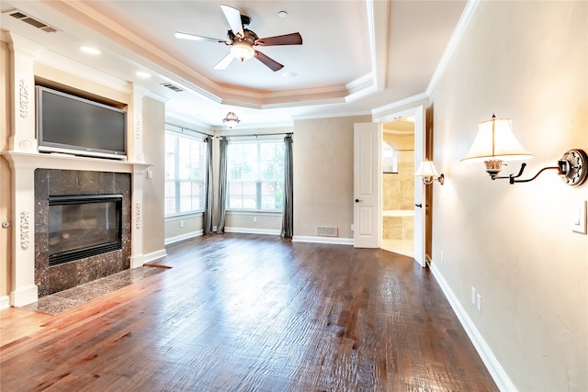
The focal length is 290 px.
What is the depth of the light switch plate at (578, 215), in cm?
110.7
